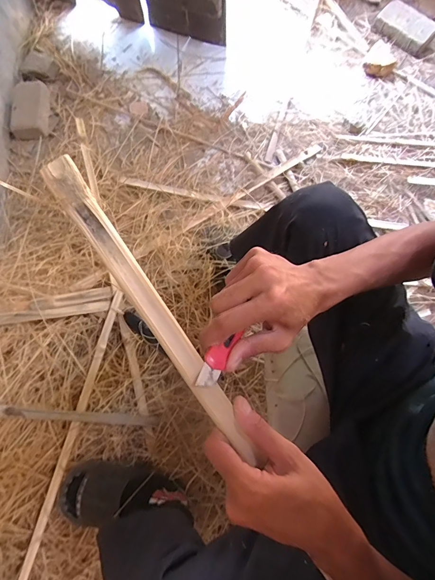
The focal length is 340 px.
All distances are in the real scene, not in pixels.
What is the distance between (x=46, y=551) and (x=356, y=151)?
134.0 centimetres

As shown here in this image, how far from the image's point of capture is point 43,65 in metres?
1.232

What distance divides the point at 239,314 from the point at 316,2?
1.540 m

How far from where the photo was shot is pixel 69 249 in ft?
3.212

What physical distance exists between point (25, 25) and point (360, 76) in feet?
4.189

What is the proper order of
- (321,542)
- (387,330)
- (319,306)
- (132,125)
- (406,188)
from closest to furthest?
(321,542), (319,306), (387,330), (406,188), (132,125)

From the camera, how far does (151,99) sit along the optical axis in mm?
1231

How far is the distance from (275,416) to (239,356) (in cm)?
41.4

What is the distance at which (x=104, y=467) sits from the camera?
2.467ft

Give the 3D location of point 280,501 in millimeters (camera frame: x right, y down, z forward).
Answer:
(51, 170, 270)

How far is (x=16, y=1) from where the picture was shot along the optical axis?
4.093 feet

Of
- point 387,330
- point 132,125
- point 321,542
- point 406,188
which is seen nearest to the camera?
point 321,542

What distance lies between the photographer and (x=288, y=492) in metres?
0.273

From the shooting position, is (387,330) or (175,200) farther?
(175,200)

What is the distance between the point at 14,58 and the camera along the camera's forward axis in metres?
1.212

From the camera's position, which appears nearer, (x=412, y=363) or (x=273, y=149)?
(x=412, y=363)

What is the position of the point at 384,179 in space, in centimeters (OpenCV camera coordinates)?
(52.3, -34.7, 105.2)

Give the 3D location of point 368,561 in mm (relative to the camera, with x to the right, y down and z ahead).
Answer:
(129, 232, 287)

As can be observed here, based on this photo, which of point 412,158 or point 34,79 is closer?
point 412,158

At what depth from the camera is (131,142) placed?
115.8 cm

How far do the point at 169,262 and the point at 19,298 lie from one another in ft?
1.232

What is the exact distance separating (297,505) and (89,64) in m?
1.563

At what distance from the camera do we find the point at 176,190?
104.9 centimetres
